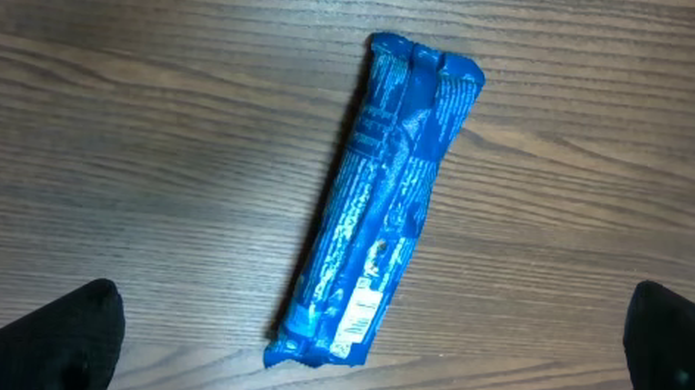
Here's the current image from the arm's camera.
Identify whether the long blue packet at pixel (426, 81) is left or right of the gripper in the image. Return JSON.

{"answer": "right"}

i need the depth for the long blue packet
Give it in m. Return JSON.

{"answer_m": 0.236}

